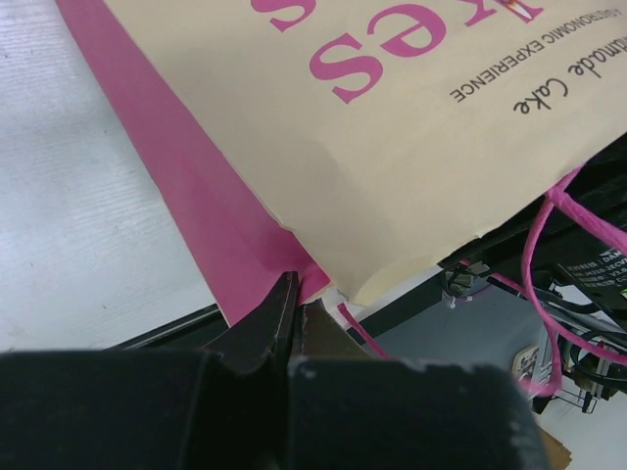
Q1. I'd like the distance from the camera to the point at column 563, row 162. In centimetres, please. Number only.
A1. 11.5

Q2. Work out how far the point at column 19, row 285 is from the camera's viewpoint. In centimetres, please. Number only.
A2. 29.8

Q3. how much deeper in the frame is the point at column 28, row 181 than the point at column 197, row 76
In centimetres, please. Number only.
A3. 14.0

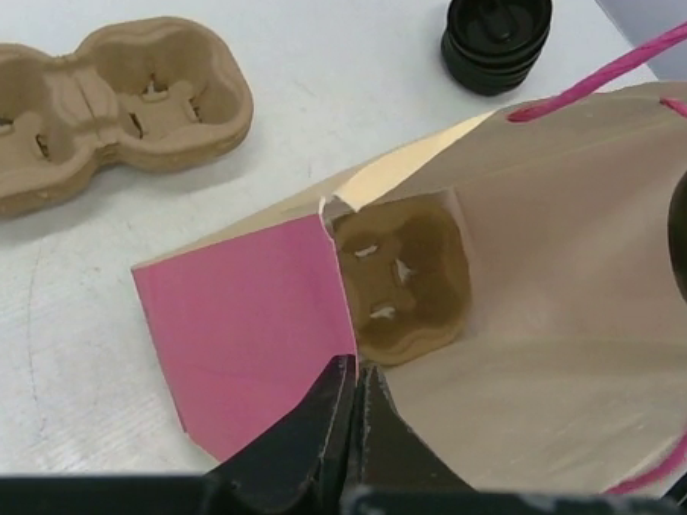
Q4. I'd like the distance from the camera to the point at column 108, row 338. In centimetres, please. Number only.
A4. 39.6

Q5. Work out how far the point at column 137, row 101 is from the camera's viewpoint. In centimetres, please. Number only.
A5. 45.1

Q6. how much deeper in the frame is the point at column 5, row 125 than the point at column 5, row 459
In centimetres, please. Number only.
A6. 6.3

